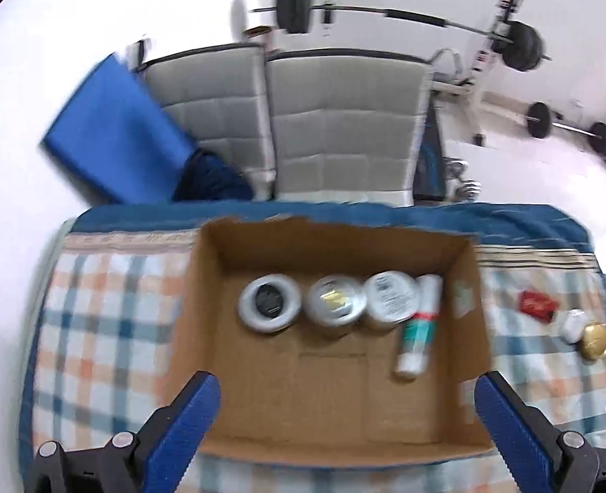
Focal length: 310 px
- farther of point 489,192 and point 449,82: point 449,82
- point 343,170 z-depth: 33.0 inches
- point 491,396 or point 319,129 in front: point 491,396
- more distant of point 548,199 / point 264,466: point 548,199
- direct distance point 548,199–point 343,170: 55.8 inches
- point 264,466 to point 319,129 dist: 28.1 inches
